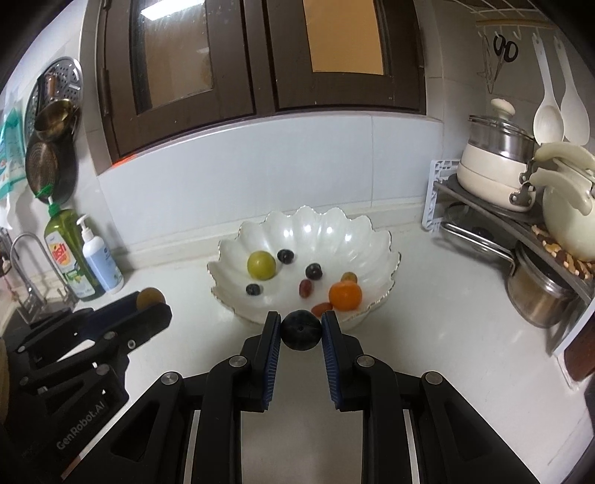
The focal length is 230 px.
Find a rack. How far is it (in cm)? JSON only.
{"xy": [496, 218], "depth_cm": 26.0}
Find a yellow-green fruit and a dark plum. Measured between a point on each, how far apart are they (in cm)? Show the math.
Yellow-green fruit: at (261, 264), depth ≈ 36.3 cm
Dark plum: at (301, 329), depth ≈ 11.3 cm
Offset in the image plane ≈ 6.7 cm
Depth offset = 36.3 - 11.3 = 25.0 cm
Distance = sqrt(offset in the image plane^2 + depth offset^2) = sqrt(6.7^2 + 25.0^2) = 25.9 cm
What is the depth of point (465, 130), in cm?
38.5
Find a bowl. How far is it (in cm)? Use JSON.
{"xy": [319, 227], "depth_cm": 44.0}
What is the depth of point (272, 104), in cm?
38.8
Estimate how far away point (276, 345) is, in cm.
10.1
